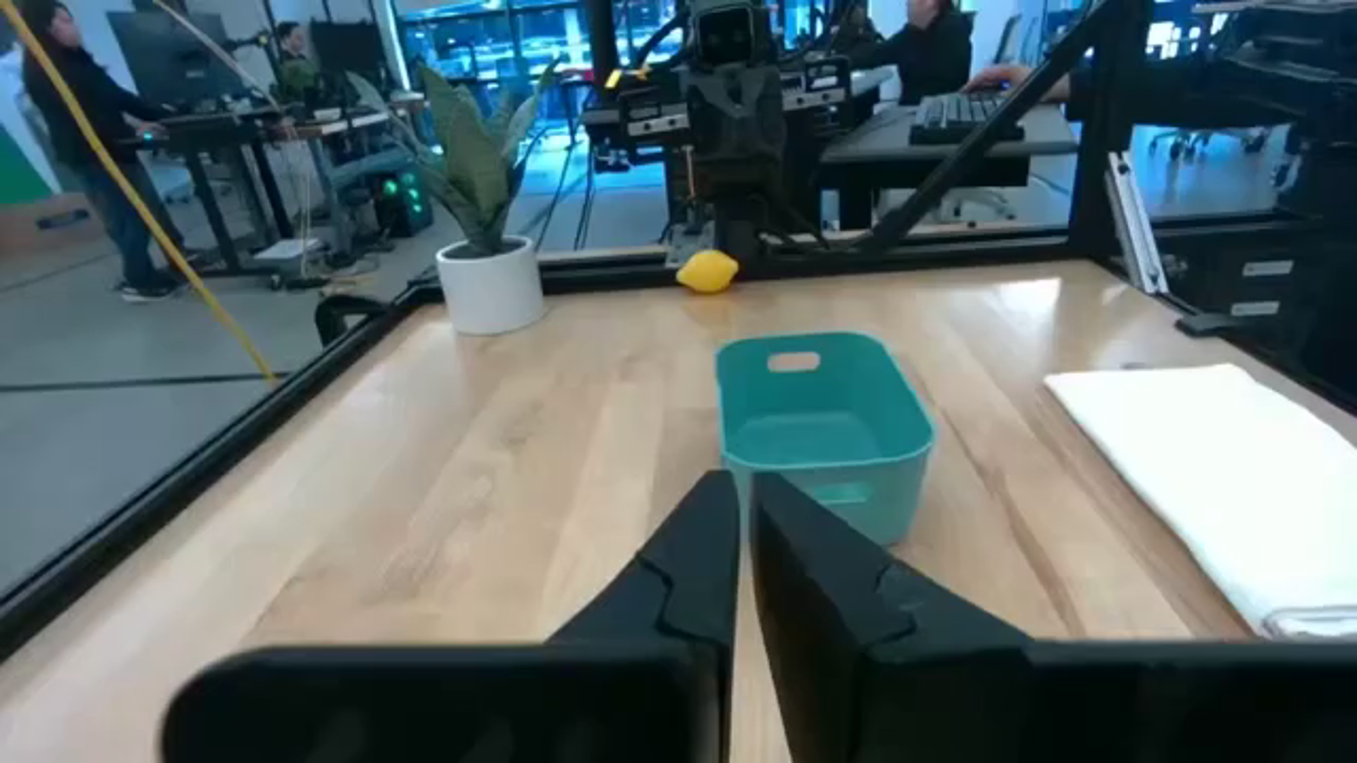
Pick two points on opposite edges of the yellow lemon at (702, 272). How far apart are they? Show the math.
True size ≈ 6.1 cm
Opposite edges: (677, 272), (736, 272)
Size in pixels = 736 - 677 = 59 px
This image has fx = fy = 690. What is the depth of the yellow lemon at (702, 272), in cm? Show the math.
Depth = focal length * true size / size in pixels = 690 * 6.1 / 59 = 71.3 cm
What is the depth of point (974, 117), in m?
1.005
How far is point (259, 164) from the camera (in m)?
3.910
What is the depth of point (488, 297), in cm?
64.5
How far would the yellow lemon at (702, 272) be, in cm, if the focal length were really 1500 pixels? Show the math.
Depth = focal length * true size / size in pixels = 1500 * 6.1 / 59 = 155.1 cm
